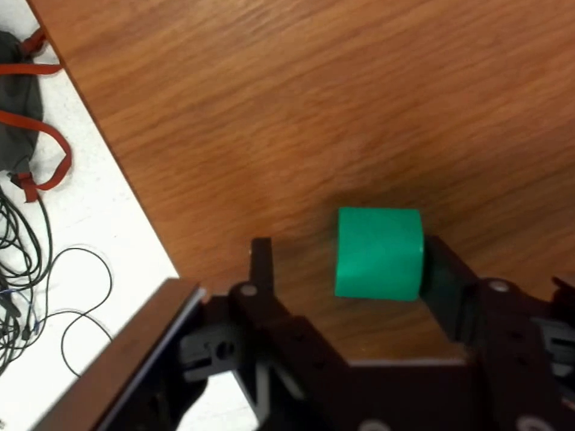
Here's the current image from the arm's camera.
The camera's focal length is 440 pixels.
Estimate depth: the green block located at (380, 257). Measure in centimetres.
Depth: 15.2 centimetres.
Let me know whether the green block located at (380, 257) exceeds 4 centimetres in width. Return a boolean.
false
